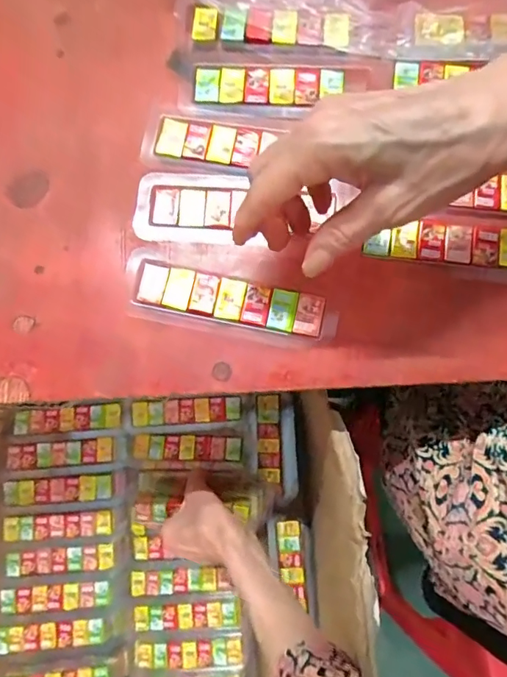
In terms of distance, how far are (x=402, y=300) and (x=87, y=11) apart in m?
0.31

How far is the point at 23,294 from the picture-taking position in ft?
1.02

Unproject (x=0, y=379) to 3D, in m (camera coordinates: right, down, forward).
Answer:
(-0.163, 0.026, 0.299)

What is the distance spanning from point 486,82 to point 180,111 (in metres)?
0.20

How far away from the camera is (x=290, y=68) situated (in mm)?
318

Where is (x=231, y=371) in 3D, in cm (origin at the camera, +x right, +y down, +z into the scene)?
(-1.4, 2.1, 29.4)

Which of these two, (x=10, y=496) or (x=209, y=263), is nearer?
(x=209, y=263)

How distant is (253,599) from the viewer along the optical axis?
1.183 feet

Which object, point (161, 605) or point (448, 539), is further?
point (161, 605)

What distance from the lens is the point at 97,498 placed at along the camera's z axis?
51.6 cm

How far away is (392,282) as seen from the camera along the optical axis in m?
0.29

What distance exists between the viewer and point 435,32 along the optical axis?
31.3 cm

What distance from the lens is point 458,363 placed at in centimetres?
29.2

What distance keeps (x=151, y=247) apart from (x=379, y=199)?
6.20 inches

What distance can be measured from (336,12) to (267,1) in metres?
0.05

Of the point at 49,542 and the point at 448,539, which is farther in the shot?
the point at 49,542

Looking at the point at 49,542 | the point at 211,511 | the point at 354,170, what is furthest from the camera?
the point at 49,542

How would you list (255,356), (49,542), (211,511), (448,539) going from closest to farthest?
(255,356), (448,539), (211,511), (49,542)

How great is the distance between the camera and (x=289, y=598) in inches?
14.11

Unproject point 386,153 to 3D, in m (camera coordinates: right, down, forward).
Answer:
(0.053, -0.074, 0.185)

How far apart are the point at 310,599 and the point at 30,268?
0.46 m

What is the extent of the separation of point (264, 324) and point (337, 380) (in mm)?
58

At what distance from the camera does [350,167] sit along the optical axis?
0.19m
